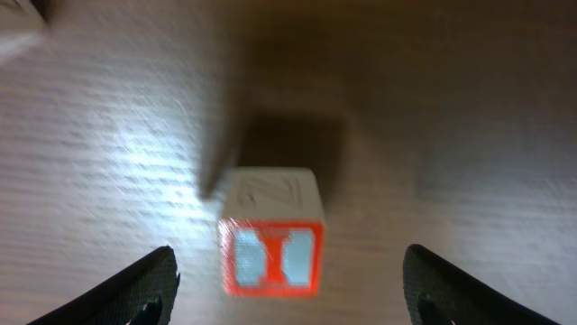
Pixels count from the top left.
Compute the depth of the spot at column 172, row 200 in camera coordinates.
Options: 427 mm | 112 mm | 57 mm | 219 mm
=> 112 mm
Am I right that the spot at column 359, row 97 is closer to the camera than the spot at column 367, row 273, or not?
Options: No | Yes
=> Yes
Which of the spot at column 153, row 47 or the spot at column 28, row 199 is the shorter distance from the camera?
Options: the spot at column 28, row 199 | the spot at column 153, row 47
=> the spot at column 153, row 47
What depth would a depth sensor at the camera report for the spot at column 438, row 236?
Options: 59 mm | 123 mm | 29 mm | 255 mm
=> 123 mm
